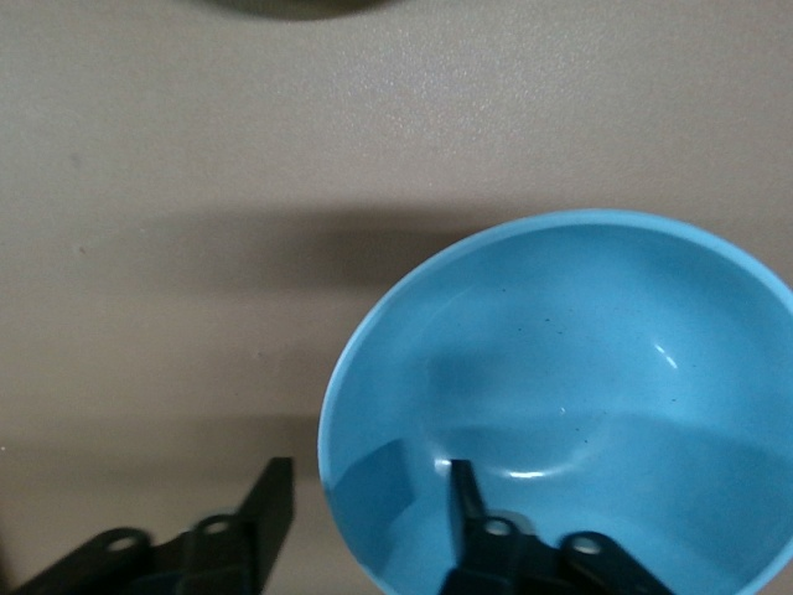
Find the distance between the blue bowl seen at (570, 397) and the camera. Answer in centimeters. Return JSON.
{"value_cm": 17.0}
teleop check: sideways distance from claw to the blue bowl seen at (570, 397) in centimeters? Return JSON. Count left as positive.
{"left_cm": -7.1}
